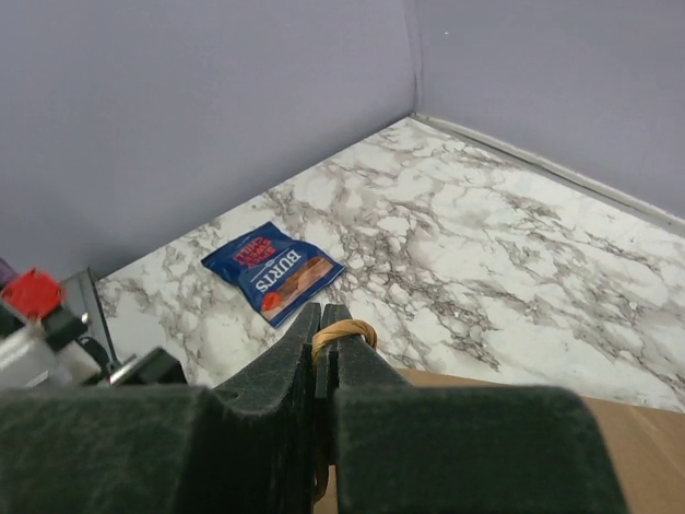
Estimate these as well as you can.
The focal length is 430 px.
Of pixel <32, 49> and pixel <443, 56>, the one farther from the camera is pixel <443, 56>.
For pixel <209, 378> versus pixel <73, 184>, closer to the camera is pixel <209, 378>.
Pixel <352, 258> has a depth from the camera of 653mm.
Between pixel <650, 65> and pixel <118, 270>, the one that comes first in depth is pixel <650, 65>.
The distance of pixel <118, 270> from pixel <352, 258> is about 418mm.
